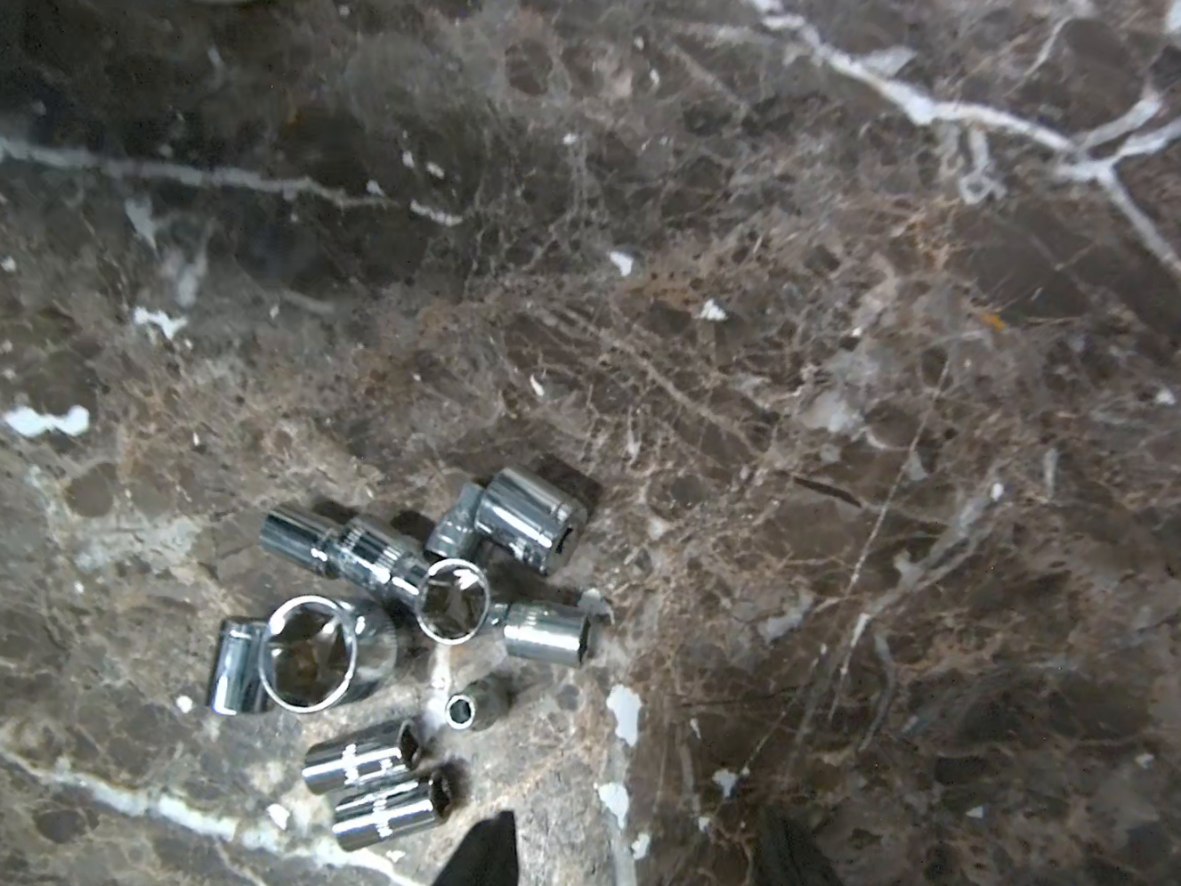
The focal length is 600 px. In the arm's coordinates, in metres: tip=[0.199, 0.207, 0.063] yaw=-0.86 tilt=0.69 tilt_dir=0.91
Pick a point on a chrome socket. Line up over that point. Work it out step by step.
Chrome socket: pixel (372, 757)
Where the gripper would land: (664, 769)
Offset right in the image ≈ -0.070 m
Offset up in the image ≈ 0.002 m
Image right, in the arm's axes = (cos(yaw), sin(yaw)) = (cos(-0.86), sin(-0.86)) = (0.652, -0.758)
Image up, in the arm's axes = (-sin(yaw), cos(yaw)) = (0.758, 0.652)
Move = offset right × image right + offset up × image up = -0.070 × (0.652, -0.758) + 0.002 × (0.758, 0.652) = (-0.044, 0.054) m
Target = tip + move = (0.199, 0.207) + (-0.044, 0.054) = (0.155, 0.261) m
Length of the move = √((-0.044)² + 0.054²) = 0.070 m
Lined up before the move (within 0.02 m)? 0.070 ≥ 0.02, so no
